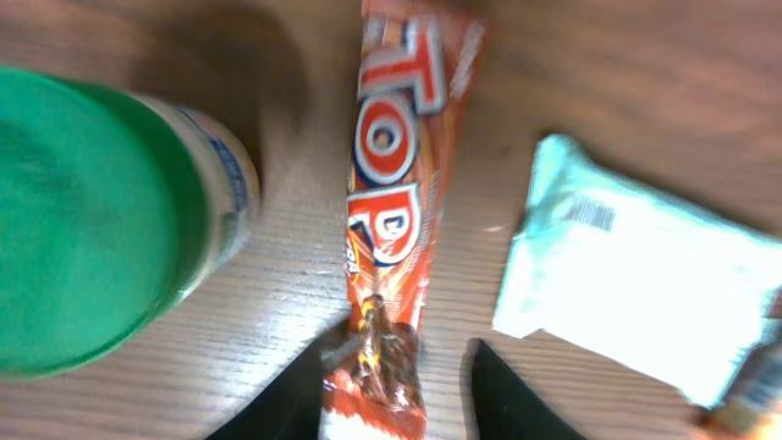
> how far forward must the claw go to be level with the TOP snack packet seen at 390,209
58 mm
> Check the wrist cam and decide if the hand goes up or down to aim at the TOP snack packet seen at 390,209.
up
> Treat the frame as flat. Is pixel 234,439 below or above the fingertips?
below
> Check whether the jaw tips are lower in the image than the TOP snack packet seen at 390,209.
yes
